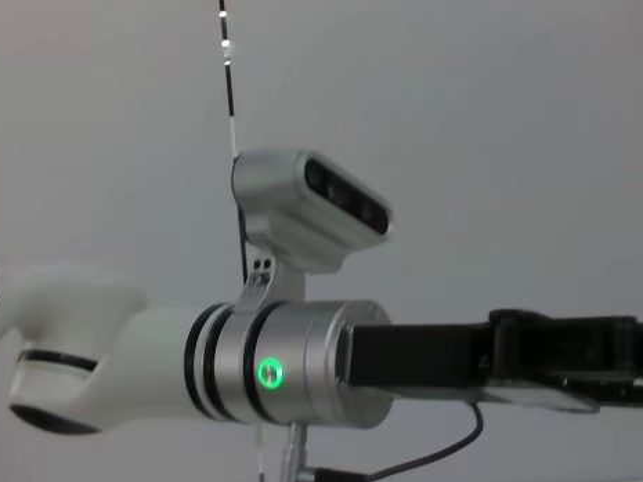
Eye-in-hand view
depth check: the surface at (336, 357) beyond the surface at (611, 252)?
no
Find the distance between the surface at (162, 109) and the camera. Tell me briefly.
Roughly 715 millimetres.
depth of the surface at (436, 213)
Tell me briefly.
Close to 746 millimetres.
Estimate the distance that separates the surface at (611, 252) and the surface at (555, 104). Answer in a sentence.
I get 147 millimetres.
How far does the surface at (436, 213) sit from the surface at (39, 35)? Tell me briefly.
Approximately 366 millimetres.
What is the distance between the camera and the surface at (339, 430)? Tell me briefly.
749 millimetres or so.
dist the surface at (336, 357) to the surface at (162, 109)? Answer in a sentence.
It comes to 440 millimetres.
